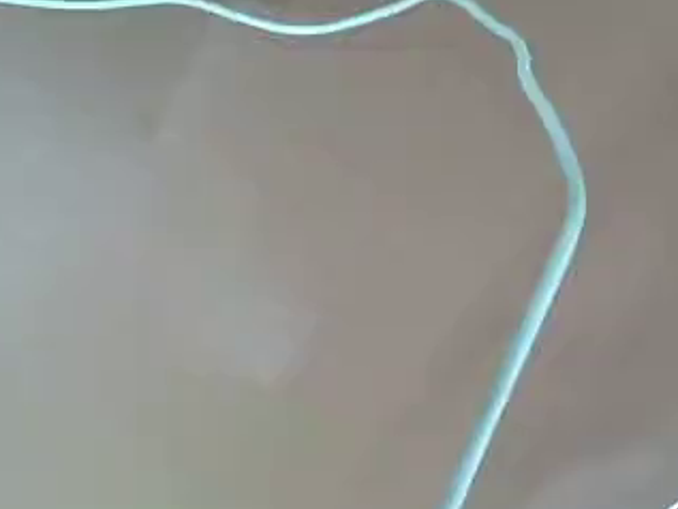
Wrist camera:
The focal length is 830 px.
Pixel (625, 101) is at a depth of 0.377 meters.
Measured from the camera, pixel (289, 251) is 0.429 meters away.
The scene depth at pixel (642, 266) is 0.403 meters.
From where the picture was taken, pixel (435, 167) is about 0.402 meters away.
The range from the camera to pixel (561, 394) is 0.437 meters.
